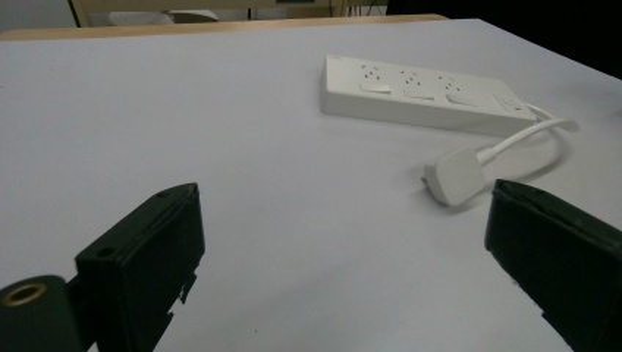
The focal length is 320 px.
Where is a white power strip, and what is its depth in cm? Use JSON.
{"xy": [374, 91], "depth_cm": 30.4}
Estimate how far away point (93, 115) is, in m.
0.259
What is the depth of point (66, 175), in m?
0.208
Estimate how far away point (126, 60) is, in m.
0.333
